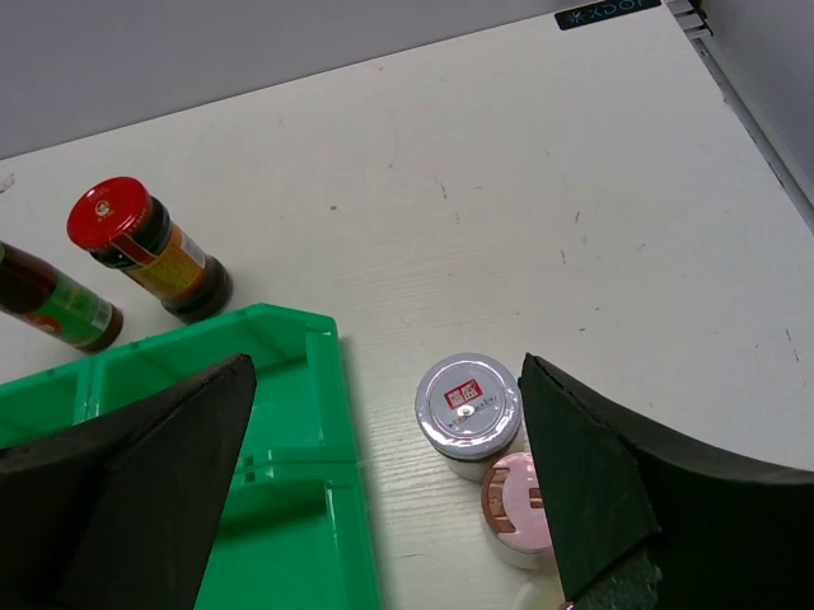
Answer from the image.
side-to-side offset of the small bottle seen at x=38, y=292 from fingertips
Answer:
It comes to 0.301 meters left.
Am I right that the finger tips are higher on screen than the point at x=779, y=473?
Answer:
Yes.
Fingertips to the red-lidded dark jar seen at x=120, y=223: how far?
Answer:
Around 0.308 meters, I'd say.
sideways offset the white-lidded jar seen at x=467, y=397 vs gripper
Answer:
Close to 0.040 meters right.
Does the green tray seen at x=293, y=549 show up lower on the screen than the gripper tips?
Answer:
Yes.
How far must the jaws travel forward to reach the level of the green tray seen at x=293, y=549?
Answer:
0.011 meters forward.
